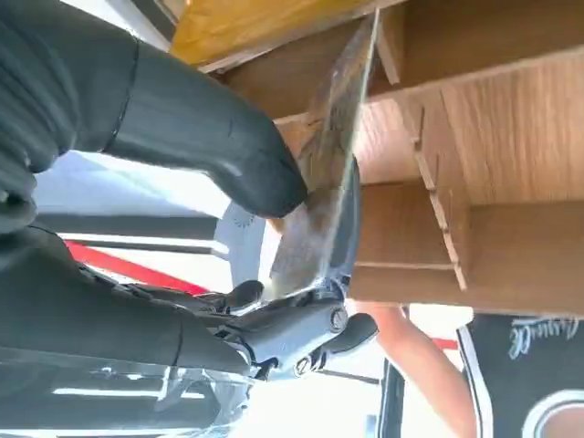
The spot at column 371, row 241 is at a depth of twenty-three centimetres.
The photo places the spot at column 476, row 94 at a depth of eighteen centimetres.
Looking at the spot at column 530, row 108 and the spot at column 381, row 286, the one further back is the spot at column 381, row 286.
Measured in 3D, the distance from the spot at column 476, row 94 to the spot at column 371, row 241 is nine centimetres.
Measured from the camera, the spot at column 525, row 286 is twenty centimetres away.
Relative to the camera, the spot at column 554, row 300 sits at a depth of nineteen centimetres.
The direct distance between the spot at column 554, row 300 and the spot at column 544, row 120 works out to nine centimetres.
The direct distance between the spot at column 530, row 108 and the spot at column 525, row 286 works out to nine centimetres.
